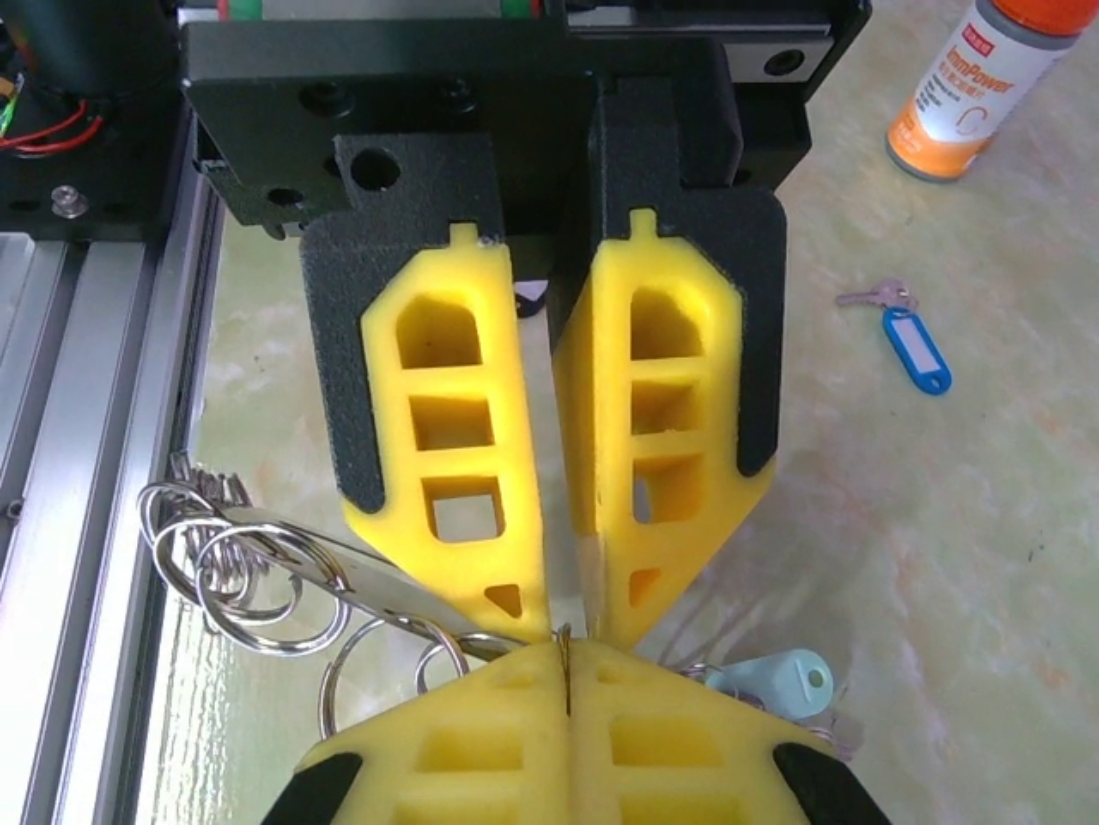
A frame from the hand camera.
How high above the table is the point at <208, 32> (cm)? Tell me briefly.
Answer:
Relative to the table, the height of the point at <208, 32> is 18.5 cm.
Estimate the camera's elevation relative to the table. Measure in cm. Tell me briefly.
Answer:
The camera is 23.9 cm above the table.
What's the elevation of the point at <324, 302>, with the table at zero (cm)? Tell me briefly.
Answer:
The point at <324, 302> is 16.8 cm above the table.
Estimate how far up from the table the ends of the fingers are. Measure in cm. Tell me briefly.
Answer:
The fingertips are 14.1 cm off the table.
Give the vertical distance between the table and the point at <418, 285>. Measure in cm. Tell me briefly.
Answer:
The point at <418, 285> is 17.0 cm above the table.
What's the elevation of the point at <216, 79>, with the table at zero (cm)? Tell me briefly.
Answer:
Relative to the table, the height of the point at <216, 79> is 18.3 cm.
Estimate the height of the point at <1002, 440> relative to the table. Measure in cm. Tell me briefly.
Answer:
Measured up from the table, the point at <1002, 440> is at 0.0 cm.
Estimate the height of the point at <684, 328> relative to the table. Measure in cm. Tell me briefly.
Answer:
The point at <684, 328> is 16.4 cm above the table.
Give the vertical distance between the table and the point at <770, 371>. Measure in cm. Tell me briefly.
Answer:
The point at <770, 371> is 16.5 cm above the table.
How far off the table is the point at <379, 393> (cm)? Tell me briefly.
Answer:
Measured up from the table, the point at <379, 393> is at 16.2 cm.
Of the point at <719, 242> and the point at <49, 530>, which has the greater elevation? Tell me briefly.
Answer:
Of the point at <719, 242> and the point at <49, 530>, the point at <719, 242> is higher.
